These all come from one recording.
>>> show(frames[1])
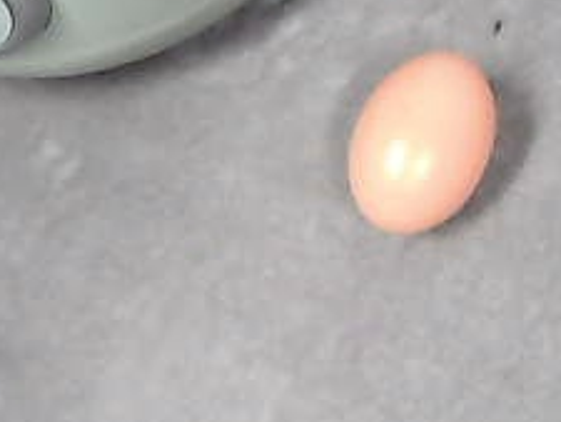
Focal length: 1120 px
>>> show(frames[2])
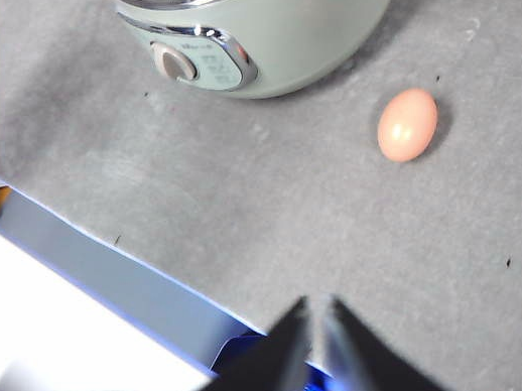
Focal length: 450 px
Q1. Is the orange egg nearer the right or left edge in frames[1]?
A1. right

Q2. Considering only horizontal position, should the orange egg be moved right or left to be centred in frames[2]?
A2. left

